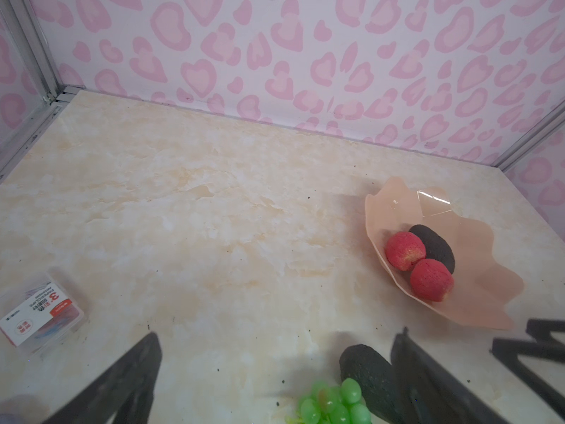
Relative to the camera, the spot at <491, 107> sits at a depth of 628 mm.
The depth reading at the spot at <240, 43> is 468 mm.
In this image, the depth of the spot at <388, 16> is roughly 463 mm.
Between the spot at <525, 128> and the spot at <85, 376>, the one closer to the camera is the spot at <85, 376>.
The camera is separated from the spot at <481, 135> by 691 mm.
